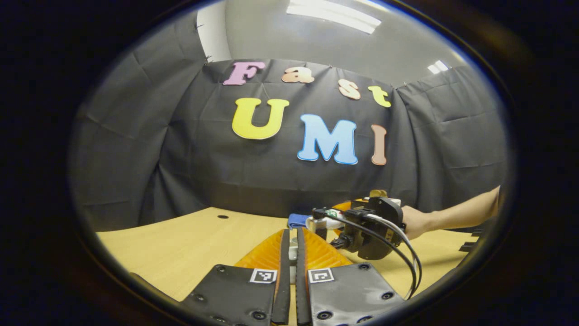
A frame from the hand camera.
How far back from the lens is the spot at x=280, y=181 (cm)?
Close to 80.6 cm.
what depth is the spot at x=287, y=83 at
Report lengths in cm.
It's roughly 92.8 cm from the lens.
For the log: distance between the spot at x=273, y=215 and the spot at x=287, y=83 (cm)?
About 105.6 cm apart.
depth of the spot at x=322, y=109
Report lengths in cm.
About 89.7 cm from the camera.
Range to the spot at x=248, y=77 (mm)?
924 mm from the camera.
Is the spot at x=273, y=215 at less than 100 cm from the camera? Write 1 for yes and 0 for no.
1
